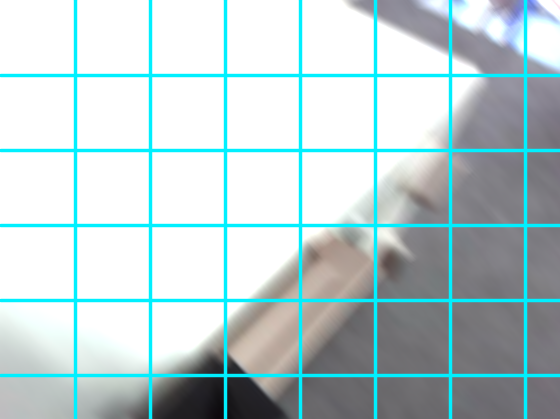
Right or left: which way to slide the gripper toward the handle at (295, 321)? Pretty sure it's right.
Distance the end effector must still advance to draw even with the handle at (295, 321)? Still 6.8 cm.
